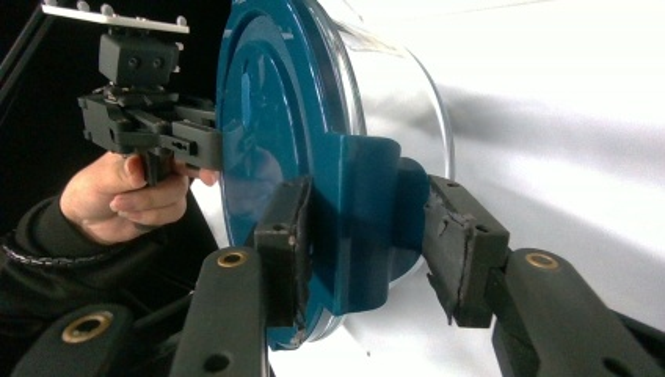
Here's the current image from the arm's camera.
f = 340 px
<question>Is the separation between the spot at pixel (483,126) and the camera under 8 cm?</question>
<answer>Nope.</answer>
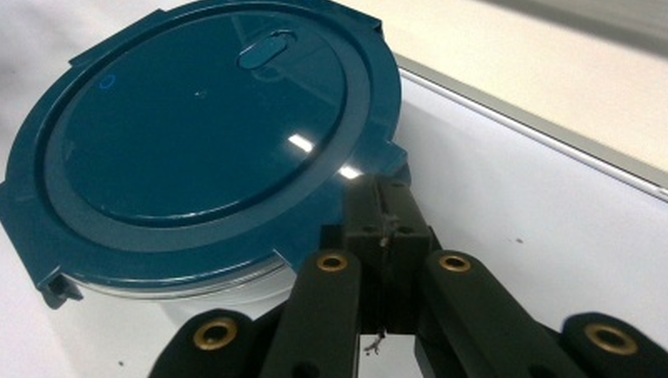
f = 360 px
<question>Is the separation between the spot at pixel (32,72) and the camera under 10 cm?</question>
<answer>Nope.</answer>
